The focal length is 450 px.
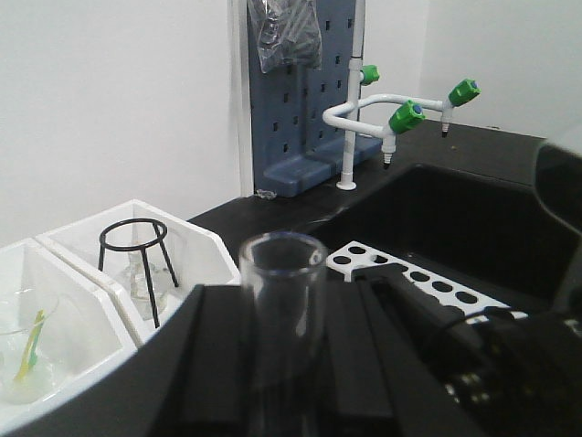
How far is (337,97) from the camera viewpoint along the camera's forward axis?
3.674 ft

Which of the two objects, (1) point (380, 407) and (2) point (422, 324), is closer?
(1) point (380, 407)

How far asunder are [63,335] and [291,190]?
52.1 centimetres

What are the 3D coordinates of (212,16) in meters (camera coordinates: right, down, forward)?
(-0.139, -0.357, 0.785)

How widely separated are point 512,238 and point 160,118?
0.819m

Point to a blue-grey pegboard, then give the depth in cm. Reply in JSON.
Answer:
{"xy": [305, 110], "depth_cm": 103.0}

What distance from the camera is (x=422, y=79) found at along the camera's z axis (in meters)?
1.545

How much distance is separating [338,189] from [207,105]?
0.348 m

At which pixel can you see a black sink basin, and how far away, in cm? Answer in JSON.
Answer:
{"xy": [456, 218], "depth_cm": 112.9}

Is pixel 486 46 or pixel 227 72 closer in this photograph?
pixel 227 72

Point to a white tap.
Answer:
[350,136]

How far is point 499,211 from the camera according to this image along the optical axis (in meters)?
1.060

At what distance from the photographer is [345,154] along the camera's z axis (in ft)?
3.260

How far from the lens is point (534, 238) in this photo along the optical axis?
1.027m

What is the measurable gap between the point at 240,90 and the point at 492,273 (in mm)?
741

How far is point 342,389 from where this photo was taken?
0.086 m

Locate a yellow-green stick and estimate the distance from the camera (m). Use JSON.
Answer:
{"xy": [30, 340], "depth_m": 0.472}

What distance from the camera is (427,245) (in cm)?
119.9

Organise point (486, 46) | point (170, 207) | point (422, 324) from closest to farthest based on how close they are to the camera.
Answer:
point (422, 324) < point (170, 207) < point (486, 46)

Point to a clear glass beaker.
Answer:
(44, 365)

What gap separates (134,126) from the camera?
0.729 metres

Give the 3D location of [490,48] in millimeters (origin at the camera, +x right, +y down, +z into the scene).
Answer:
(612, -522, 1386)
